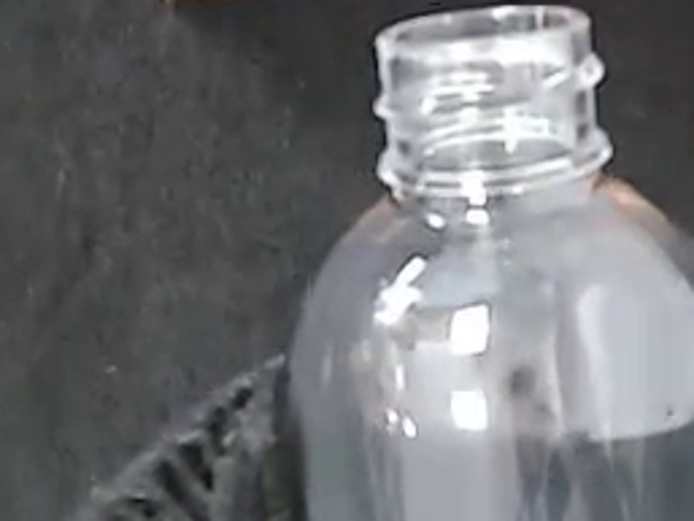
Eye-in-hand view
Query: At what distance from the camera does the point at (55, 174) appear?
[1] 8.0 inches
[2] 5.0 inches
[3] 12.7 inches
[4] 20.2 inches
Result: 1
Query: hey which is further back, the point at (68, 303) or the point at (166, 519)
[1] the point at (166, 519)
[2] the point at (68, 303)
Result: 2
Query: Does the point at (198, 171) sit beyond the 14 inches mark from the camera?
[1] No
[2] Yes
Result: 1
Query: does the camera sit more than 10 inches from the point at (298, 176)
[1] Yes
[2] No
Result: 2
